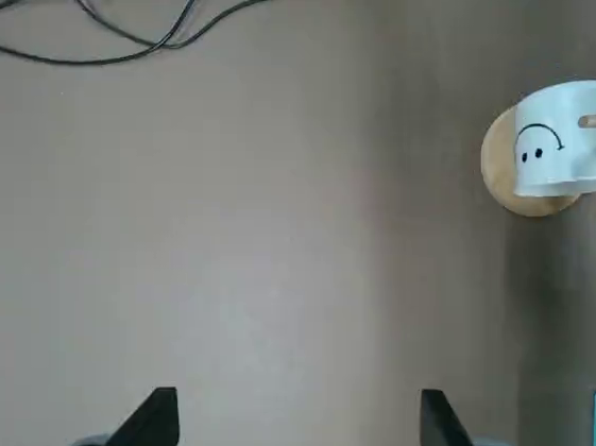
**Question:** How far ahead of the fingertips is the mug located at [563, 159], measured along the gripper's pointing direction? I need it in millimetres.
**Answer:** About 219 millimetres along the axis.

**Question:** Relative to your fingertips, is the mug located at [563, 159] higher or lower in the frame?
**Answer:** The mug located at [563, 159] is higher in the frame.

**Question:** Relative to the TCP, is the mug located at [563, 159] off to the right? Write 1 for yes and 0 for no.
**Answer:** 1

